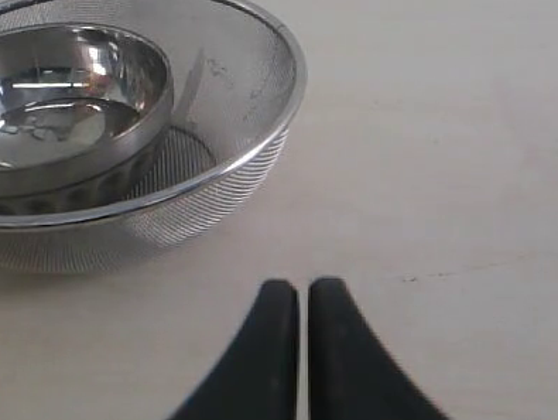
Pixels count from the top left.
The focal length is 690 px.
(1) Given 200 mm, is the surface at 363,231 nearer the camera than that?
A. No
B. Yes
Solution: A. No
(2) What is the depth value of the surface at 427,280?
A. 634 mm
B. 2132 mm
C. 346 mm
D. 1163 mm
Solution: C. 346 mm
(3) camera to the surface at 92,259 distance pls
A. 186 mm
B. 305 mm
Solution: B. 305 mm
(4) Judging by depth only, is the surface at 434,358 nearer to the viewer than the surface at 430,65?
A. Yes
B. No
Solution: A. Yes
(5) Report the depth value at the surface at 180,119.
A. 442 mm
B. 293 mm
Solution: A. 442 mm
